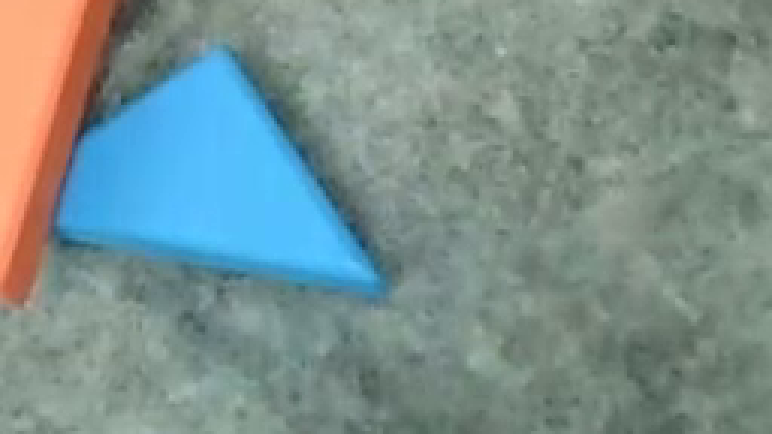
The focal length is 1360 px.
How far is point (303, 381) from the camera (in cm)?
15.4
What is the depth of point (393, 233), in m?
0.158
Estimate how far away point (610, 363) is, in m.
0.153
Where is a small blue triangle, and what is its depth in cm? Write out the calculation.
Position in the image: (194, 179)
Edge pixels: (218, 265), (251, 84)
Span in pixels = √((251 - 218)² + (265 - 84)²) = 184 px
Real span ≈ 2.1 cm
Depth = focal length · real span / span in pixels = 1360 · 2.1 / 184 = 15.5 cm
